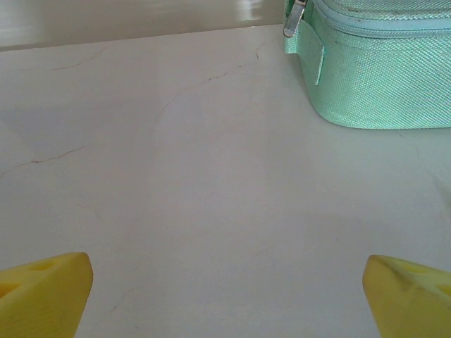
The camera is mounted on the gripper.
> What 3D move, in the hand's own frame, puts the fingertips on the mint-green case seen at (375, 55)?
The arm brings its fingertips to the mint-green case seen at (375, 55) by translating the gripper 0.096 m right, 0.058 m up and 0.125 m forward.
